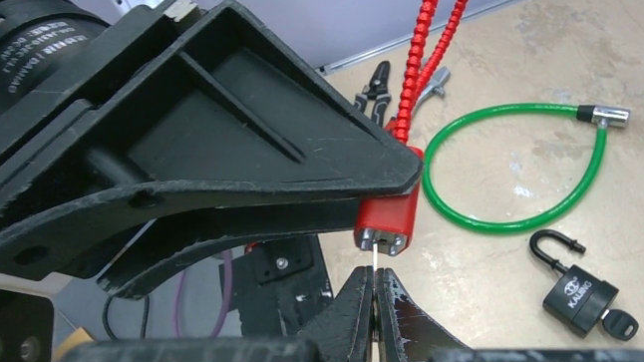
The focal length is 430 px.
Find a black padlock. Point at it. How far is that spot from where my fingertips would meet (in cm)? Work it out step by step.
Where the fingertips would meet: at (376, 281), depth: about 14.8 cm
Black padlock: at (580, 297), depth: about 40.7 cm
Ahead = object depth - fingertip depth = 40.7 - 14.8 = 25.9 cm
Right of the fingertips: about 19.0 cm
Down from the fingertips: about 6.2 cm
Total distance = sqrt(ahead^2 + right^2 + down^2) = sqrt(25.9^2 + 19.0^2 + 6.2^2) = 32.7 cm
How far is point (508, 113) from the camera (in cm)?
57.4
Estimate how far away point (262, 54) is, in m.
0.14
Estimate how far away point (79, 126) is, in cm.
11.7
